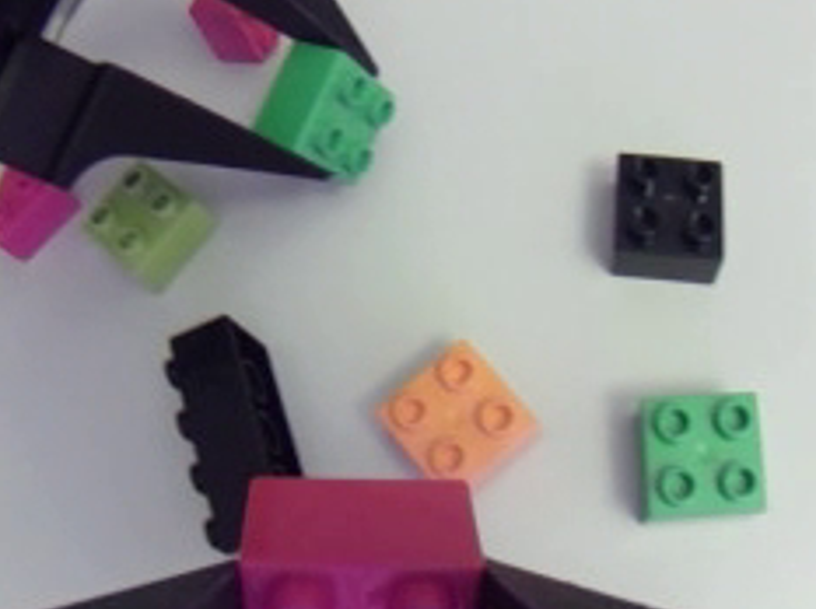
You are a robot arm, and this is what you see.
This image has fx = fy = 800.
Width across the orange brick at column 453, row 414, please.
A. 3.1 cm
B. 1.8 cm
A
What's the camera's distance to the green brick at column 702, row 428?
A. 19.1 cm
B. 13.3 cm
C. 9.3 cm
D. 27.3 cm
A
For the log: distance between the green brick at column 702, row 428 and the orange brick at column 453, row 414?
A. 3.2 cm
B. 6.5 cm
C. 1.5 cm
B
What depth does the camera see the orange brick at column 453, row 414 at?
A. 12.8 cm
B. 20.7 cm
C. 8.0 cm
D. 33.3 cm
B
